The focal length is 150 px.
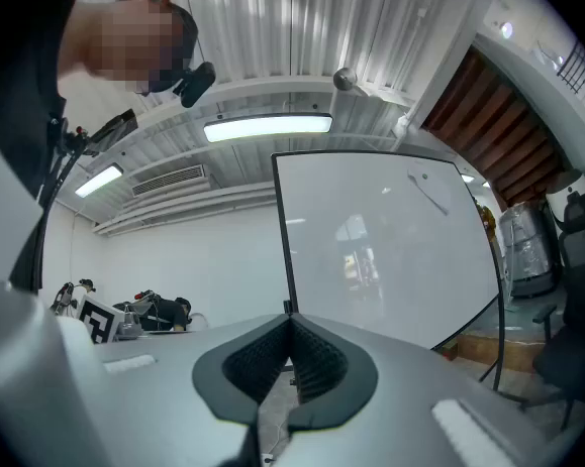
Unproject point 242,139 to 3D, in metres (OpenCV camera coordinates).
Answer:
(-0.555, -1.067, 1.535)

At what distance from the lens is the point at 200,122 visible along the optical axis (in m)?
1.355

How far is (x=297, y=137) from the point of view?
69.77 inches

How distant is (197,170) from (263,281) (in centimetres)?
185.4

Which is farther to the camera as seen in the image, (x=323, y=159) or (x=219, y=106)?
(x=219, y=106)

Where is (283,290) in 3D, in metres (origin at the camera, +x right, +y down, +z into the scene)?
(-0.133, 0.846, 2.143)

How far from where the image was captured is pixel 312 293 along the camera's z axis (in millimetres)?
436

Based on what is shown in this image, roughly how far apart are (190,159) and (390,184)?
238.0 cm

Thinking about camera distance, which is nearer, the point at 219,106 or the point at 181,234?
the point at 219,106

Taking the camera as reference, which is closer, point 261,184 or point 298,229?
point 298,229

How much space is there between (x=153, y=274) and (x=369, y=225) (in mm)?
3342

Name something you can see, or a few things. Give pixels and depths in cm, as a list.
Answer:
- whiteboard (379,246): 49.3 cm

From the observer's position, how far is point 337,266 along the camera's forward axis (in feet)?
1.530

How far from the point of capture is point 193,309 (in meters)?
1.971

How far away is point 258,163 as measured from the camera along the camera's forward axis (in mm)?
2138

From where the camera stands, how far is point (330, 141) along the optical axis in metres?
1.859

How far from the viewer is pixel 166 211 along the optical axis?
7.180ft

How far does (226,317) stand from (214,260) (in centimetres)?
90.8
